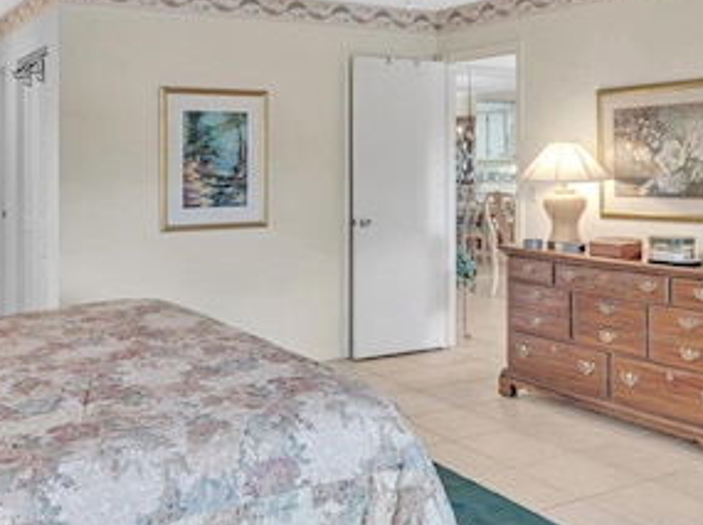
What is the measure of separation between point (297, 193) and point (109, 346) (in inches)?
108

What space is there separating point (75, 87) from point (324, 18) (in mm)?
1720

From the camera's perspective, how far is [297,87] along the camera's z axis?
18.3ft

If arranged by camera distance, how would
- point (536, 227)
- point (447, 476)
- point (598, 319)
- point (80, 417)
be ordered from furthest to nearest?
point (536, 227) > point (598, 319) > point (447, 476) > point (80, 417)

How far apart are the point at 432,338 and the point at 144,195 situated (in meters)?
2.33

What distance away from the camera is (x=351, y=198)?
581 cm

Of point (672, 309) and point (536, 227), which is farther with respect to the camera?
point (536, 227)

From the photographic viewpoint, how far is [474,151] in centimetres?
1073

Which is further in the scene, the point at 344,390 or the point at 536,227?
the point at 536,227

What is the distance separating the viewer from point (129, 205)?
506 centimetres

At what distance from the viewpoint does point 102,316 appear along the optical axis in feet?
11.6

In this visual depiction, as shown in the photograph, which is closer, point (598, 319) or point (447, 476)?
point (447, 476)

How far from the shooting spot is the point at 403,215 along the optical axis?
19.7ft

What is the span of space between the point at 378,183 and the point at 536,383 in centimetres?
172

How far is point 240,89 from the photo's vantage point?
5342mm

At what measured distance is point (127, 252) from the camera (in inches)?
200

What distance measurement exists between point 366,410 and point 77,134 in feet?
10.2

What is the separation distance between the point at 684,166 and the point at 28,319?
130 inches

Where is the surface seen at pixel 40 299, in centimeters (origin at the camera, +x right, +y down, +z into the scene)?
(-191, 22, 529)

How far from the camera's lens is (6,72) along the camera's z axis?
6.06 metres

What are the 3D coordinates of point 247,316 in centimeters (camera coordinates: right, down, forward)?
(-66, 33, 555)

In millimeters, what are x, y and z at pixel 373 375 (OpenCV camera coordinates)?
(133, 705, 5600)

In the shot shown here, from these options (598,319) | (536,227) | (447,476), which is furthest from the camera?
(536,227)
